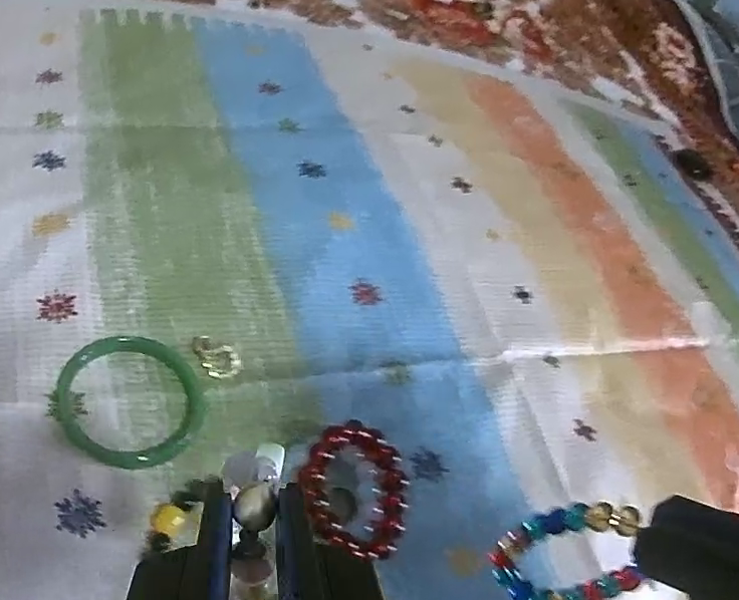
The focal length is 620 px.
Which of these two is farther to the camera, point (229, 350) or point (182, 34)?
point (182, 34)

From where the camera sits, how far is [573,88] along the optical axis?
87.2 cm

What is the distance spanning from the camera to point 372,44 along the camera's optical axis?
0.660 meters

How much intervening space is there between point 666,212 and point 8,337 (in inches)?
29.42

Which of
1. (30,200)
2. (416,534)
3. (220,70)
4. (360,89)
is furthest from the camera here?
(360,89)

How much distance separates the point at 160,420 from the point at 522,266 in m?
0.323

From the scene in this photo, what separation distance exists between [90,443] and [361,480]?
0.140 m

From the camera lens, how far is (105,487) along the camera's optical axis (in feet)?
0.833

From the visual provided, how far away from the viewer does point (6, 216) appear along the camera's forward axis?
0.320 metres

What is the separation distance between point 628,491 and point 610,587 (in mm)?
243

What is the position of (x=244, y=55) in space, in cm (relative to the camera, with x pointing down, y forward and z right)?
(-23.1, 53.9, -10.9)

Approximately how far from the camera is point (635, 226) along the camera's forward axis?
2.165ft

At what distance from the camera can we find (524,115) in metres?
0.709

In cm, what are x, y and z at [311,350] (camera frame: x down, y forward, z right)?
(2.9, 35.3, -3.3)

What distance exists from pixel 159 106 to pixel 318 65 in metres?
0.193

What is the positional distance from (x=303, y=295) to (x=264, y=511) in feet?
0.864

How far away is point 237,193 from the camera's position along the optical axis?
41.1 centimetres

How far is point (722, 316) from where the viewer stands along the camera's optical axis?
2.065 feet

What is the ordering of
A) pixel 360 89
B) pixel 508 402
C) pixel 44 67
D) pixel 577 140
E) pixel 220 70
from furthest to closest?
pixel 577 140
pixel 360 89
pixel 220 70
pixel 44 67
pixel 508 402

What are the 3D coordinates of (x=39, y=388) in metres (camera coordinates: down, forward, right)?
(0.042, 0.268, -0.160)

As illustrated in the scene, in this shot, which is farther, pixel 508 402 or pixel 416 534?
pixel 508 402

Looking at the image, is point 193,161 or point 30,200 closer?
point 30,200

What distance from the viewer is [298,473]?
0.291 meters
